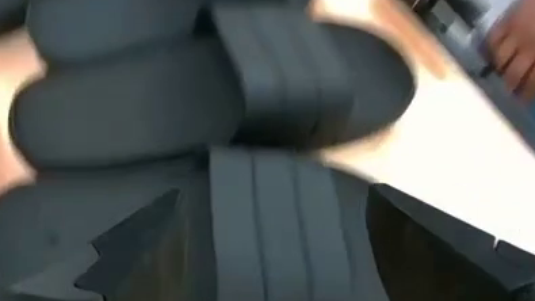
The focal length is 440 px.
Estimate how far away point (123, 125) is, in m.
0.275
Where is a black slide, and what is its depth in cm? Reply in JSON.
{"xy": [279, 80], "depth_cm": 25.3}
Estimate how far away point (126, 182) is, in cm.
25.8
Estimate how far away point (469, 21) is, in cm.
32.9
